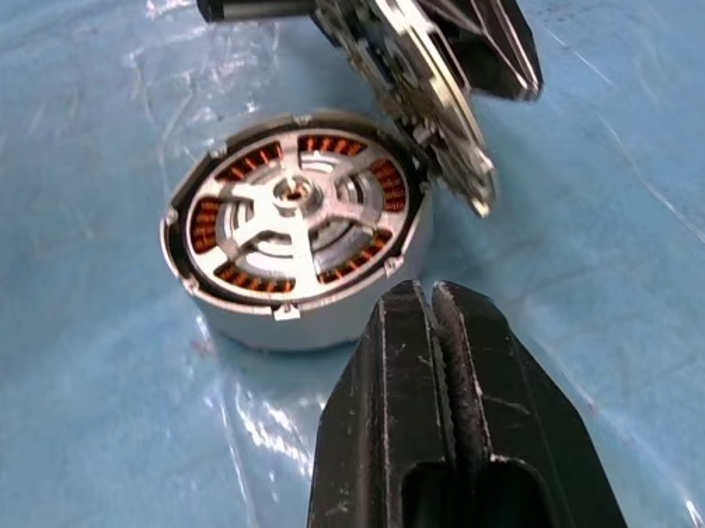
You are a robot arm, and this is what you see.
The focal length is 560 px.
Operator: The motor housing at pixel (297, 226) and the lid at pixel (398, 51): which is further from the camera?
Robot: the motor housing
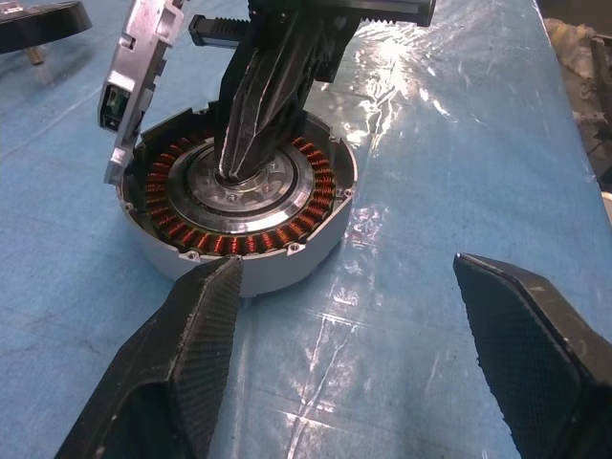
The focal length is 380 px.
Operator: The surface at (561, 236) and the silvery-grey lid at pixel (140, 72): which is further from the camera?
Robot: the surface at (561, 236)
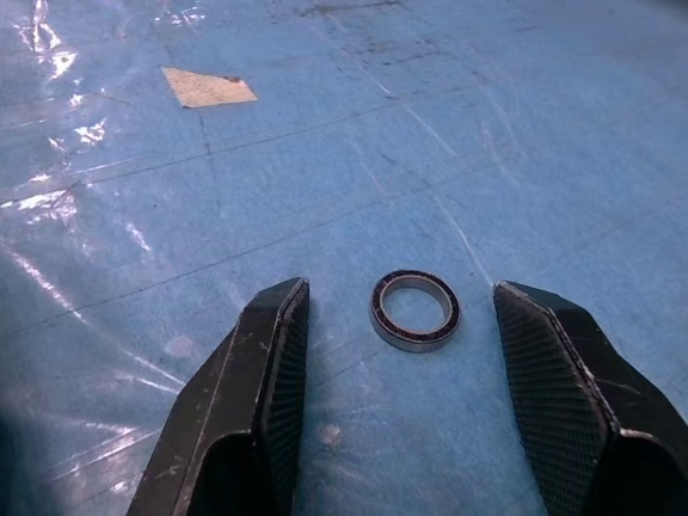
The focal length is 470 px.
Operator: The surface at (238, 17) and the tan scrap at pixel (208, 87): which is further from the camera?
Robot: the surface at (238, 17)
